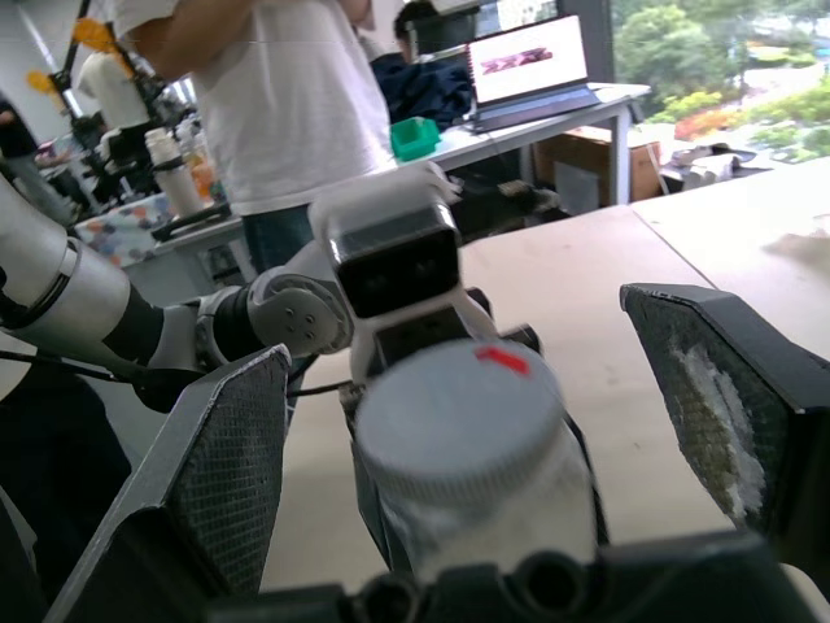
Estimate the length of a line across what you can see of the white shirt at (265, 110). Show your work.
True span ≈ 33.6 cm
Edge pixels: (207, 135), (368, 67)
Span in the image = √((368 − 207)² + (135 − 67)²) = 175 px
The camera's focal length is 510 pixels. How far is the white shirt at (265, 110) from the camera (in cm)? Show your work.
Depth = focal length × true span / span in the image = 510 × 33.6 / 175 = 97.9 cm
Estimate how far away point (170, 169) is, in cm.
117.7
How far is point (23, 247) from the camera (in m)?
0.25
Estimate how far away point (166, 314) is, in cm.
32.6
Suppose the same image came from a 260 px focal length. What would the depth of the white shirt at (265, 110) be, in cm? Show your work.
Depth = focal length × true span / span in the image = 260 × 33.6 / 175 = 49.9 cm
